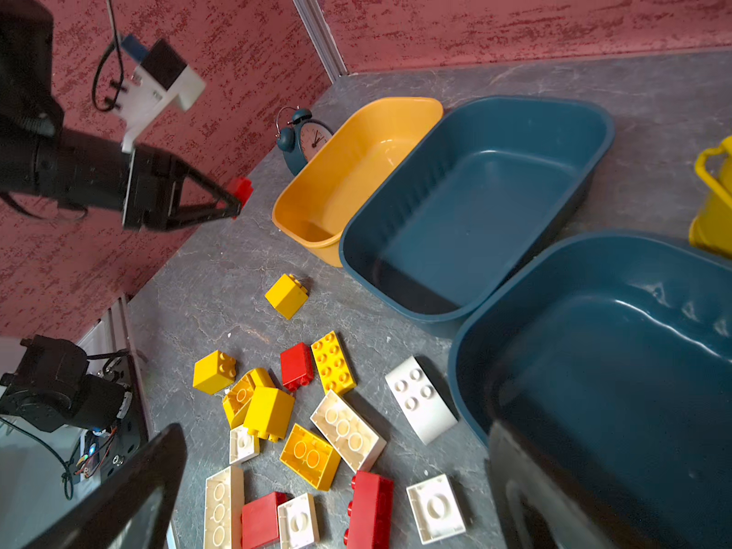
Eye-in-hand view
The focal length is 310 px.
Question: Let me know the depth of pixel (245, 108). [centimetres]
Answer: about 68.2 cm

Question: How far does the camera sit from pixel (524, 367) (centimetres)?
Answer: about 26.2 cm

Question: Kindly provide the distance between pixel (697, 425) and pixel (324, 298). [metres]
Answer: about 0.316 m

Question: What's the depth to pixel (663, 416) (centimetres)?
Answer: about 22.0 cm

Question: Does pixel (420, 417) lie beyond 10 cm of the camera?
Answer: yes

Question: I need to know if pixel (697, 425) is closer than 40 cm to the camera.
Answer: yes

